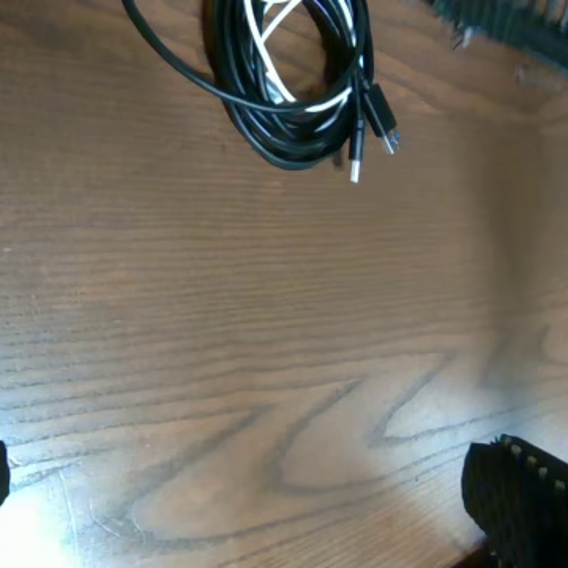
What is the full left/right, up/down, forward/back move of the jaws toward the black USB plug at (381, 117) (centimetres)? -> 8.4 centimetres right / 2.8 centimetres up / 24.1 centimetres forward
